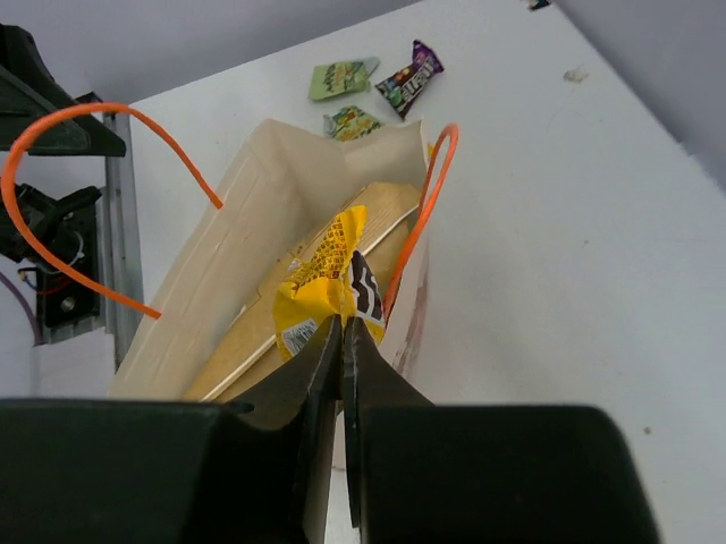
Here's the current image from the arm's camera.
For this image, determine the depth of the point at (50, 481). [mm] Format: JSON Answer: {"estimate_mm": 31}
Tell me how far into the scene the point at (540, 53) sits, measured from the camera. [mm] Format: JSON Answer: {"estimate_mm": 648}
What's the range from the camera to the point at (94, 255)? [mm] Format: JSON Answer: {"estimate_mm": 605}
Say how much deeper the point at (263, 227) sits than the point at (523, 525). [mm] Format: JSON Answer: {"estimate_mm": 283}
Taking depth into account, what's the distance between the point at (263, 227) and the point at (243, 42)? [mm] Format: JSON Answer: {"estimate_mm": 594}
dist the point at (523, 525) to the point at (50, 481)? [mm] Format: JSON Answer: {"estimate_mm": 33}
